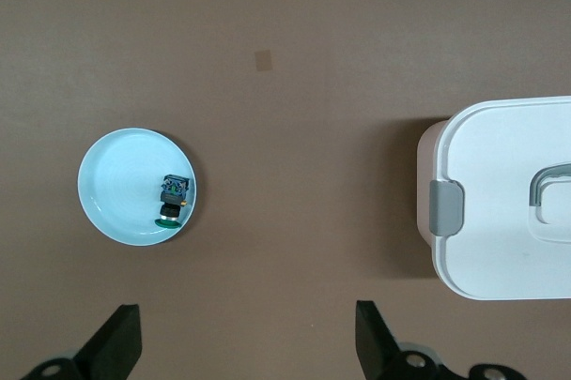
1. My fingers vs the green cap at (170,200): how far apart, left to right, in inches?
Left by 5.7 inches.
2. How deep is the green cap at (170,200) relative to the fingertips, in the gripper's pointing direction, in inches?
15.1 inches.
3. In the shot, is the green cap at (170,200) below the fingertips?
No.
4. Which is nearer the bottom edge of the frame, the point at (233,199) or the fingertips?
The fingertips.
